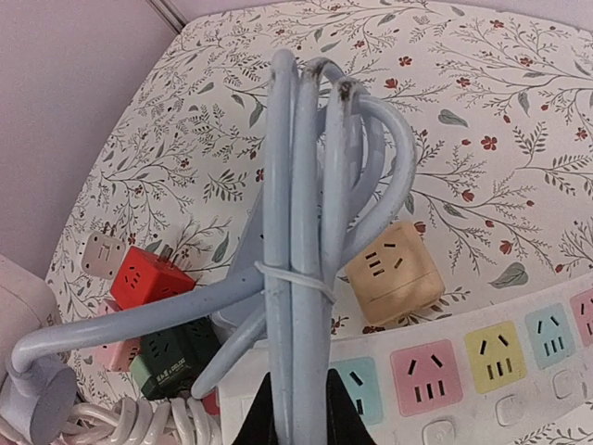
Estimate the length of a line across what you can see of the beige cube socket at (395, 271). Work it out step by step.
True size ≈ 5.5 cm
Edge pixels: (354, 290), (430, 256)
Size in pixels = √((430 − 354)² + (290 − 256)²) = 83 px
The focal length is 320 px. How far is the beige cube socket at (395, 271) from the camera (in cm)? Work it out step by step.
Depth = focal length × true size / size in pixels = 320 × 5.5 / 83 = 21.2 cm
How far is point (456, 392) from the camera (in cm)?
12.8
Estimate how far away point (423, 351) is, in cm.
14.4
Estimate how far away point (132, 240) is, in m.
0.389
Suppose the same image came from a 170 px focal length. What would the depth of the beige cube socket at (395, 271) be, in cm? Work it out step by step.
Depth = focal length × true size / size in pixels = 170 × 5.5 / 83 = 11.3 cm
